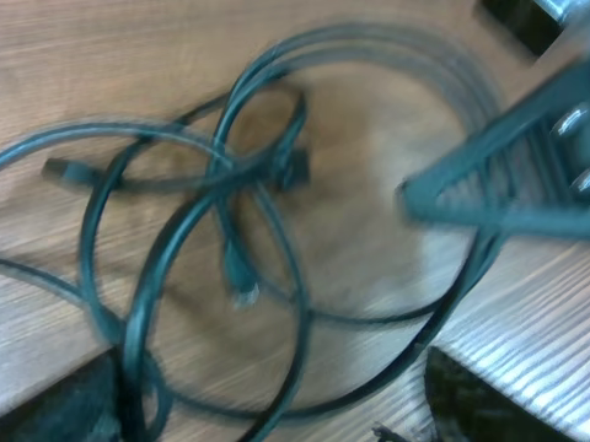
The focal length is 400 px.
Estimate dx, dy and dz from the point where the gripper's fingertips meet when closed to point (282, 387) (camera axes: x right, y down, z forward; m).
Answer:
(-0.003, 0.052, 0.109)

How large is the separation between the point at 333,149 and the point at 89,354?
0.171m

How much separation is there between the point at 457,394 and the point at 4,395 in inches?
7.04

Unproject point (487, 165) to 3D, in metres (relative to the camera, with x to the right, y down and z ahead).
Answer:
(0.071, -0.021, 0.149)

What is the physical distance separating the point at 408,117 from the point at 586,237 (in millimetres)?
159

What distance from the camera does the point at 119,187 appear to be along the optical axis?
0.195 meters

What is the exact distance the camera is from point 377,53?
10.89 inches

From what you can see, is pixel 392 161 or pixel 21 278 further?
pixel 392 161

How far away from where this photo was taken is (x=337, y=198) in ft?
0.787

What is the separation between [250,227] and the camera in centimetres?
21.6

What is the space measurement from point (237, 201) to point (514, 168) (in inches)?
5.18

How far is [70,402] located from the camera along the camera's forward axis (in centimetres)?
6.3

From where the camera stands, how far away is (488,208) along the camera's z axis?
5.86 inches

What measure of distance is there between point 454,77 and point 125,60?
0.748ft

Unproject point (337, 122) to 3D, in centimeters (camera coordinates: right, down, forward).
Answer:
(2.6, -6.2, 25.2)

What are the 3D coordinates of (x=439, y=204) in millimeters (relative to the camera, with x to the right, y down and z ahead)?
(56, -6, 156)

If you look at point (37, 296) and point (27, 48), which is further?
point (27, 48)

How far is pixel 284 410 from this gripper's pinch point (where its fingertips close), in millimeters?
124

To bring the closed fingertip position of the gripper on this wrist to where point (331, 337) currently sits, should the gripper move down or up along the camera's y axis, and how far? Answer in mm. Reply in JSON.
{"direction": "down", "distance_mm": 30}

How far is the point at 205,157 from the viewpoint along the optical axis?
21.5cm

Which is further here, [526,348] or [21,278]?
[526,348]

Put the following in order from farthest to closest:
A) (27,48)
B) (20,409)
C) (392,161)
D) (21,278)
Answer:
(392,161) > (27,48) > (21,278) > (20,409)

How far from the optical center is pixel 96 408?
71mm

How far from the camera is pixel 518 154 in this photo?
14.6 centimetres

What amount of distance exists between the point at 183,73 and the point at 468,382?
8.17 inches

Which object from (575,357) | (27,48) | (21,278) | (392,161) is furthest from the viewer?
(575,357)

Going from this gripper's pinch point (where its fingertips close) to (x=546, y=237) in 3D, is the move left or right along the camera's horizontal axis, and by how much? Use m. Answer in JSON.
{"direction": "right", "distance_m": 0.093}
